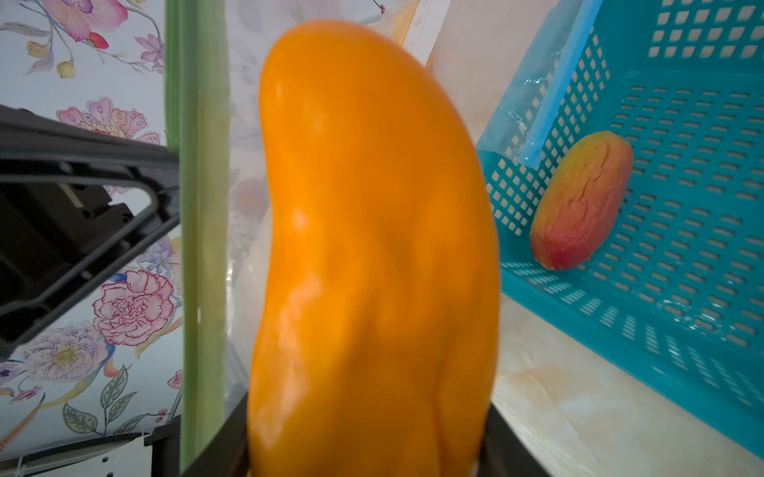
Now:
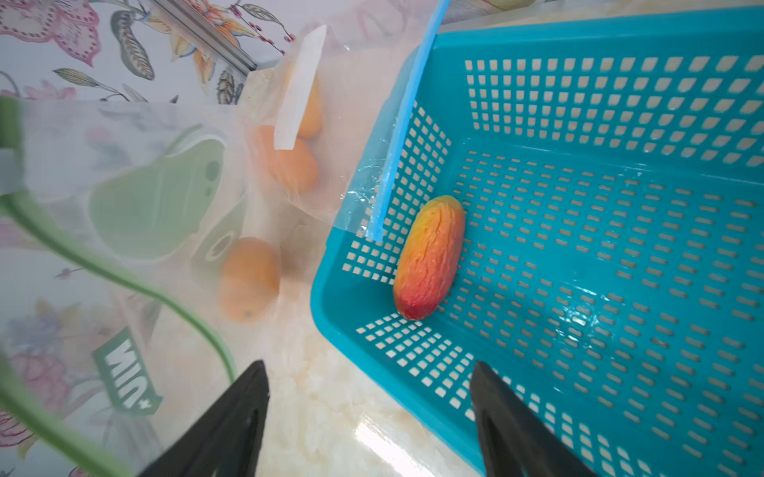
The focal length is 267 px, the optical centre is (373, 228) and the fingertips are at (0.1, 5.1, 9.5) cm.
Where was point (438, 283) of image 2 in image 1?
[598, 228]
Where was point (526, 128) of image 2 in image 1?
[741, 48]
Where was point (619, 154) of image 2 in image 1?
out of view
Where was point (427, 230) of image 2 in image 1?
[586, 166]
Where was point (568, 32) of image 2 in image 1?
out of view
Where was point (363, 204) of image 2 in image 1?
[517, 125]
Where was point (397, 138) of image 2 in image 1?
[570, 52]
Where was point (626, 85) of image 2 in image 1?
out of view
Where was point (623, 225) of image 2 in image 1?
out of view
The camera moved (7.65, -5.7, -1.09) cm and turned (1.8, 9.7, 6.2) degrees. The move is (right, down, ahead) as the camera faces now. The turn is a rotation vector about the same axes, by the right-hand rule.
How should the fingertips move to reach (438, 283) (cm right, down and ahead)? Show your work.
Match in image 1: (598, 228)
Lens distortion: small
Without the rotation = (598, 228) rotated by (-1.8, -9.7, -6.2) degrees = (529, 217)
Parallax in x = 529 − 438 = 91 px
Pixels from centre = 529 − 373 = 156 px
Depth = (focal length × move right − pixels from centre × move ahead) / parallax = (267 × 7.65 − 156 × (-1.09)) / 91 = (2042.55 − (-170.04)) / 91 = 2212.59 / 91 = 24.3 cm
Right of the camera ≈ 6.0 cm
Down from the camera ≈ 4.7 cm
Offset = (right, down, depth) − fingertips = (6.0, 4.7, 24.3) − (0.1, 5.1, 9.5) = (5.9, -0.4, 14.8) cm
Would the fingertips close on that exact spot? no
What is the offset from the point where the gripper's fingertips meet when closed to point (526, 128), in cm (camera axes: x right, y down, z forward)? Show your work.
Match in image 1: (741, 48)
Lens distortion: small
Without the rotation = (741, 48) rotated by (-1.8, -9.7, -6.2) degrees = (613, 61)
Parallax in x = 613 − 526 = 87 px
Pixels from centre = 613 − 373 = 240 px
Depth = (focal length × move right − pixels from centre × move ahead) / parallax = (267 × 7.65 − 240 × (-1.09)) / 87 = (2042.55 − (-261.6)) / 87 = 2304.15 / 87 = 26.5 cm
Right of the camera ≈ 15.3 cm
Down from the camera ≈ -9.2 cm
Offset = (right, down, depth) − fingertips = (15.3, -9.2, 26.5) − (0.1, 5.1, 9.5) = (15.2, -14.3, 17.0) cm
Would the fingertips close on that exact spot? no
